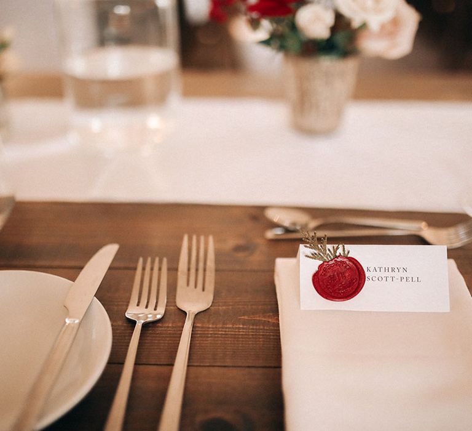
Give the depth of the point at (366, 10) relative to the camera. Use cm. Round it. Number only.
64
distance from camera to the point at (223, 326) in cm? Round it. Number only.
48
Let me know the depth of the dinner fork located at (141, 315). Use cm. Round it. Number only.
48
dist the white place card located at (383, 279) to the dinner fork located at (141, 315) in cm? Round it. Number only.
16
Please report the distance between the lens and the white place card located at (383, 279). Use cm. Round it. Number only.
47
